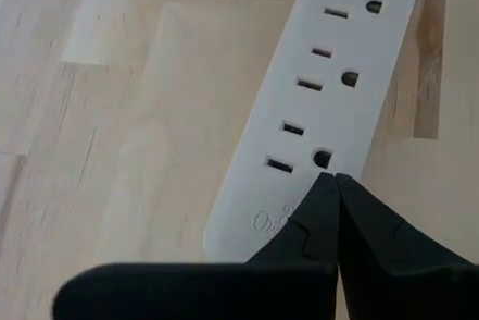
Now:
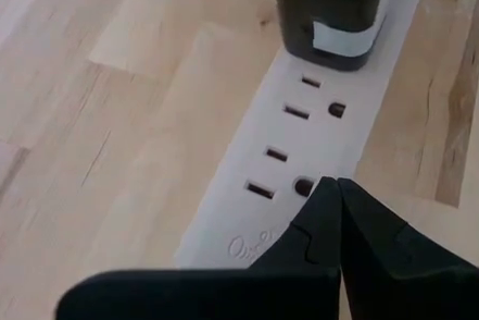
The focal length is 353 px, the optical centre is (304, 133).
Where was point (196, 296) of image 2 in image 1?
on the gripper
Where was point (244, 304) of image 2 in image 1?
on the gripper
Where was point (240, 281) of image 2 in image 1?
on the gripper
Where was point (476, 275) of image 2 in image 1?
on the gripper
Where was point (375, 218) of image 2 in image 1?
on the gripper
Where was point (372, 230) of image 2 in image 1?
on the gripper
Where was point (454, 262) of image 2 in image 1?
on the gripper
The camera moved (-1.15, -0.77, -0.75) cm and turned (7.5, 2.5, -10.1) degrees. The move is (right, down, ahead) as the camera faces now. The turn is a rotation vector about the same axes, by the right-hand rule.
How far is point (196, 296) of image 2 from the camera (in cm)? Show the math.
Same point in image 1: it moves with the camera, so can't triangulate
Depth ~ 3.5 cm
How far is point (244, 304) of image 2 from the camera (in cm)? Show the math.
Same point in image 1: it moves with the camera, so can't triangulate
Depth ~ 3.5 cm
